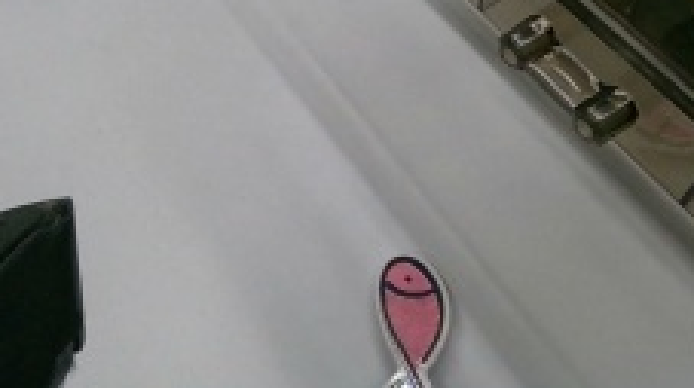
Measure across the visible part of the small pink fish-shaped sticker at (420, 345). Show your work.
Real span ≈ 1.6 cm
Opposite edges: (389, 345), (441, 345)
Span in the image = 441 - 389 = 52 px
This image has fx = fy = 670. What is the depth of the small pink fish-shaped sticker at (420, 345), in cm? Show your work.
Depth = focal length * real span / span in the image = 670 * 1.6 / 52 = 20.6 cm
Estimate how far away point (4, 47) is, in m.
0.277
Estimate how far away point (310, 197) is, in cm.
23.1
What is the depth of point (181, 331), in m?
0.212
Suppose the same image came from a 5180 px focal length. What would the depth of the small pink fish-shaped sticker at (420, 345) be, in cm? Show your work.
Depth = focal length * real span / span in the image = 5180 * 1.6 / 52 = 159.4 cm
